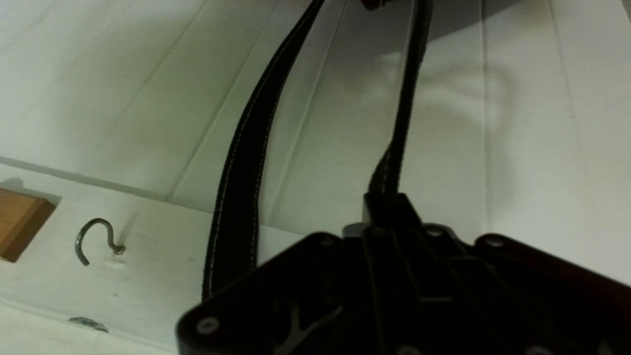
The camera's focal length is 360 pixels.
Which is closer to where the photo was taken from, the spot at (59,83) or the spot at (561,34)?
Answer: the spot at (59,83)
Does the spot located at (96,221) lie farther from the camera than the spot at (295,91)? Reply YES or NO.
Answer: NO
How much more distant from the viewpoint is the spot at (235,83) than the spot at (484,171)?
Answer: about 5.3 centimetres
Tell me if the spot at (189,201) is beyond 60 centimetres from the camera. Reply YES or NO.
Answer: NO
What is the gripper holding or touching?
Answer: A black strap
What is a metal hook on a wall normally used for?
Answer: Hanging things up
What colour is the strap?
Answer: Black with pale stitching
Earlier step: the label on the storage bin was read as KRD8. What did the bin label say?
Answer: The storage bin label said KRD8.
